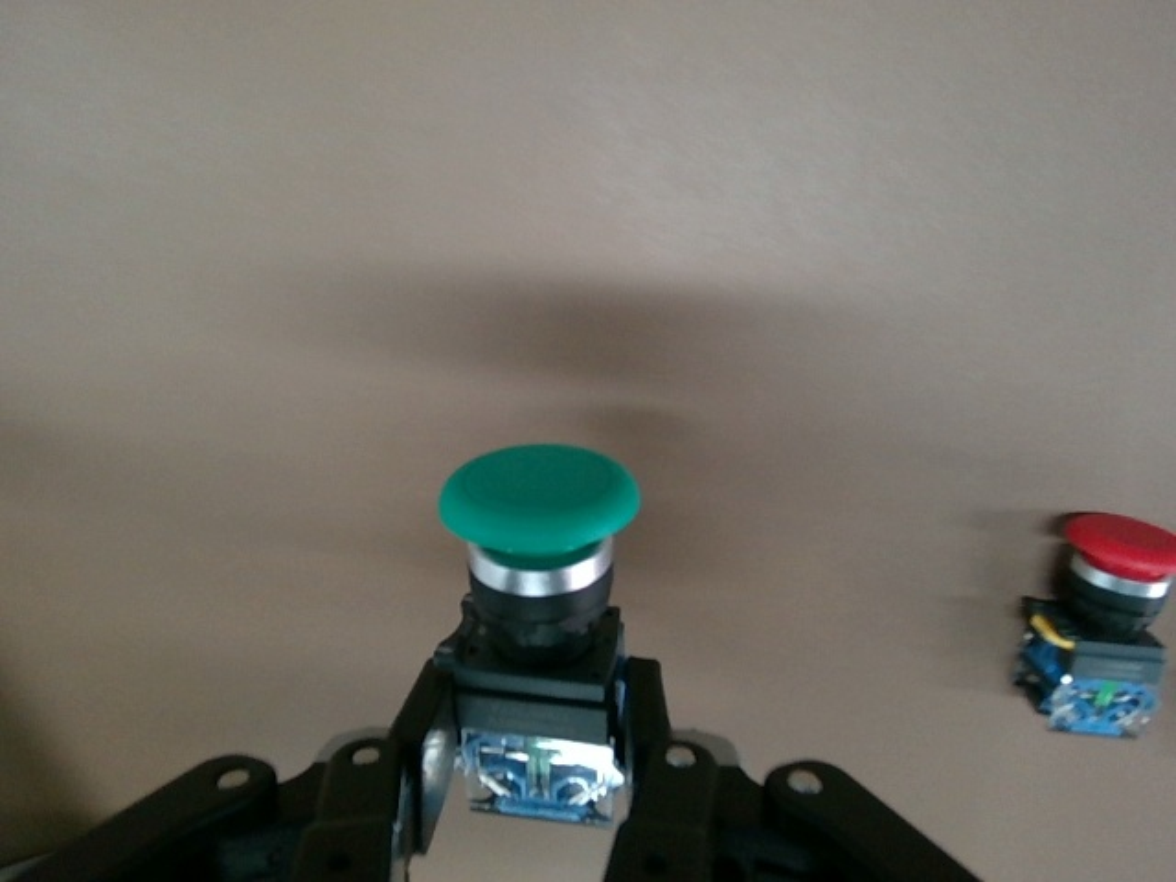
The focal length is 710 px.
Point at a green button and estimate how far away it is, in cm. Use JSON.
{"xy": [537, 500], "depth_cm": 14.0}
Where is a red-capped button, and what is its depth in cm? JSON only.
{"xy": [1132, 550], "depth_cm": 24.4}
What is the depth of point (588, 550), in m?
0.139
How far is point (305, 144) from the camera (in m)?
0.259
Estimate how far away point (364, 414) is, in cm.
28.6
